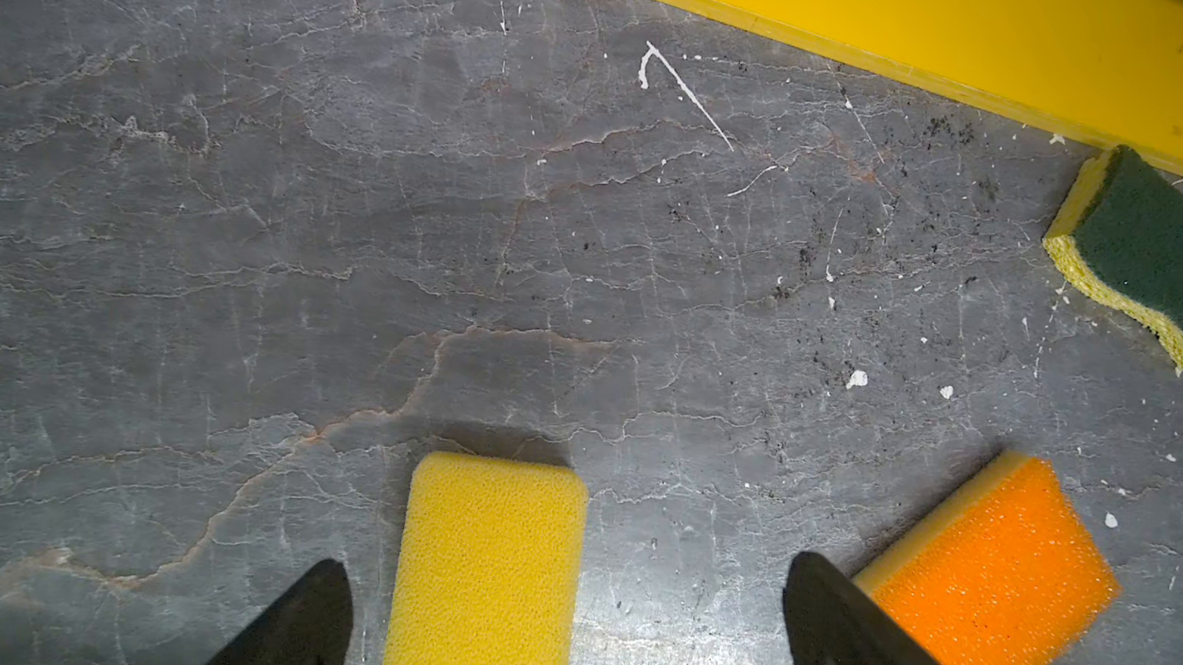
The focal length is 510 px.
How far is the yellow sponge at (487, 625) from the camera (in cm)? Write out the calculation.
Physical span ~ 6.8 cm
Edges: (391, 615), (572, 634)
Span in pixels = sqrt((572 - 391)**2 + (634 - 615)**2) = 182 px
Distance from the camera = focal length * physical span / span in pixels = 510 * 6.8 / 182 = 19.1 cm
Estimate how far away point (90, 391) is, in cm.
20.6
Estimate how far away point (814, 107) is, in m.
0.279
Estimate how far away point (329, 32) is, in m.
0.242
